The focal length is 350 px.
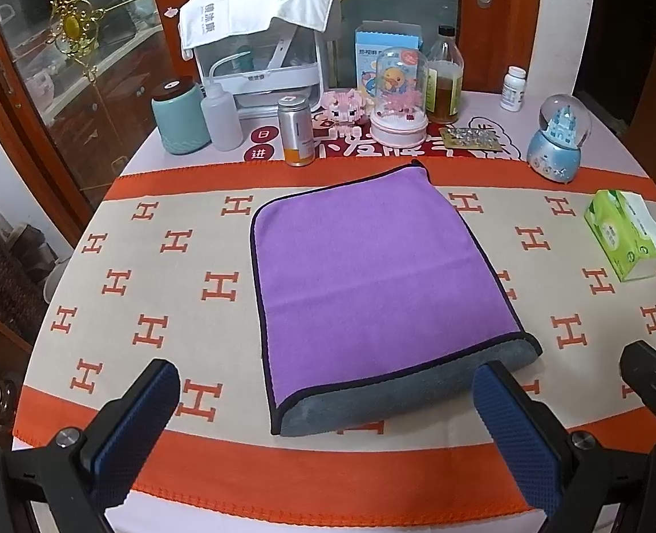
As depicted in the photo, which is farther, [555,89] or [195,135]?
[555,89]

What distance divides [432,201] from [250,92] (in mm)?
411

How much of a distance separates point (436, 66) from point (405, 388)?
54.6cm

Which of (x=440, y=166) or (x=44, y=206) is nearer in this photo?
(x=440, y=166)

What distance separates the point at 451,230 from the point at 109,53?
3.149 feet

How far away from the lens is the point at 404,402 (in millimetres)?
312

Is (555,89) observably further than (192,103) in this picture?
Yes

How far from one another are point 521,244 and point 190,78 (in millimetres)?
639

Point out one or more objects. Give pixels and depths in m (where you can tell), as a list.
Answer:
- purple towel (371,270): 0.423 m
- snow globe (559,140): 0.467 m
- green tissue pack (627,236)
- teal canister (179,117): 0.564 m
- can (296,128): 0.515 m

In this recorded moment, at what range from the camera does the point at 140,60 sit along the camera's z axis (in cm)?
73.2

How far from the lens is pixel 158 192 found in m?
0.563

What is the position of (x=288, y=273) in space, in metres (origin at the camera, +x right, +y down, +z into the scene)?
(-0.048, 0.009, 0.428)

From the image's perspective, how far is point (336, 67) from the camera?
744 mm

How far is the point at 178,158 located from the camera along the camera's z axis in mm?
622

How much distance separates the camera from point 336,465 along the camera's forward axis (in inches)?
11.60

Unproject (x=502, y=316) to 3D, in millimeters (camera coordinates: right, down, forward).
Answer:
(204, 58, 371)

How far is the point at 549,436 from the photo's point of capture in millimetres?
69

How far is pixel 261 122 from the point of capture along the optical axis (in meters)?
0.675
